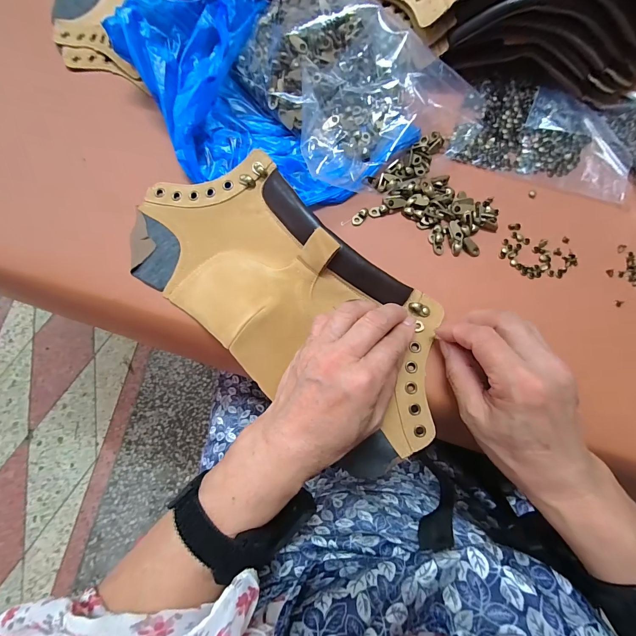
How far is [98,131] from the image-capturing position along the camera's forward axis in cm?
49.0

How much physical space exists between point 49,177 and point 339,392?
52.2 cm

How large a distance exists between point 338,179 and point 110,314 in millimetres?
243

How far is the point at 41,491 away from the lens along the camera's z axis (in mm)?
1025

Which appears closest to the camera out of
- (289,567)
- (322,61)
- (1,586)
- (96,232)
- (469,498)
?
(289,567)

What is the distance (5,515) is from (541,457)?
1593 millimetres

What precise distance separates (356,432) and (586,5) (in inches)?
14.77

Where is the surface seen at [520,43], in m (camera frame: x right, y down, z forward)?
(0.181, -0.247, 0.284)

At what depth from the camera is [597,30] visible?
0.852 ft

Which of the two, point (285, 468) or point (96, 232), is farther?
point (96, 232)

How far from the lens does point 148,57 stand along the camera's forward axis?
27.1 cm

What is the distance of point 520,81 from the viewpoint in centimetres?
30.5

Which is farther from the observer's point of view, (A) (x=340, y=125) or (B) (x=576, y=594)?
(A) (x=340, y=125)

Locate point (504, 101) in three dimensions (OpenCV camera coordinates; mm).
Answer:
(178, -207, 303)

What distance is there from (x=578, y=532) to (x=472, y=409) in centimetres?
8.5

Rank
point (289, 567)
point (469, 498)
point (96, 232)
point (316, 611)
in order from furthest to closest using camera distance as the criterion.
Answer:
point (96, 232) → point (469, 498) → point (289, 567) → point (316, 611)

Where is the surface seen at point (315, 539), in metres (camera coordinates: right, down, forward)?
(-0.002, 0.184, 0.264)

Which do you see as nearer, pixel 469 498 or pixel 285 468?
pixel 285 468

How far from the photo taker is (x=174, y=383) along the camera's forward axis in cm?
104.4

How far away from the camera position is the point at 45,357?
1.133 metres

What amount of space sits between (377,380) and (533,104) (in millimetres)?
310

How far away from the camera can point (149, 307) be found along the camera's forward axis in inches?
11.23

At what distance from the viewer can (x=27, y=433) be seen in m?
1.121
